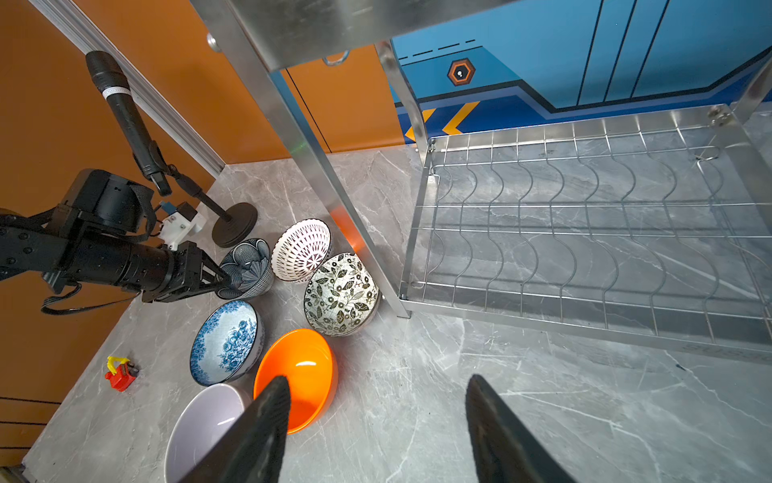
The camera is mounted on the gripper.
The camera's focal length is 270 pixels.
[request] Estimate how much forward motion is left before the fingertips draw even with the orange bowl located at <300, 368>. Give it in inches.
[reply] Still 7.7in.
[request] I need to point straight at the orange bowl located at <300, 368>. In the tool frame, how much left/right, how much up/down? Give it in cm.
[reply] To center the orange bowl located at <300, 368> on the tool axis, the gripper moves 10.9cm left and 23.2cm down.
